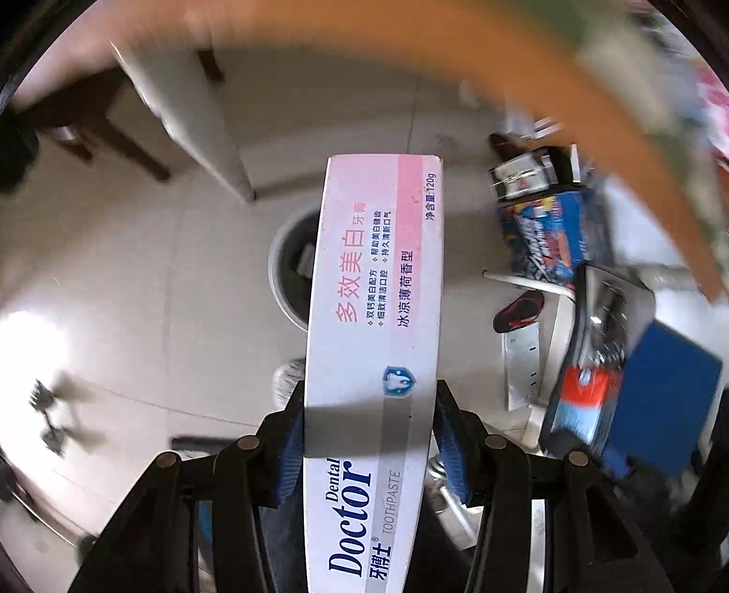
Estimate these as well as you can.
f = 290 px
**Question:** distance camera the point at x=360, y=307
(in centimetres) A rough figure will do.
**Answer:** 10 centimetres

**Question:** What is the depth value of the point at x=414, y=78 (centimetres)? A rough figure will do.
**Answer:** 78 centimetres

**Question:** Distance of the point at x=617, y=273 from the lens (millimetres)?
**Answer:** 481 millimetres

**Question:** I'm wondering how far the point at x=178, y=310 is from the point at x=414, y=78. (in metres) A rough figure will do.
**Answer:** 1.05 metres

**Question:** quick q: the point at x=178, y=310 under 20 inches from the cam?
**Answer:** no

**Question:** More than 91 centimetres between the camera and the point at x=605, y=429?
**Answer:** no

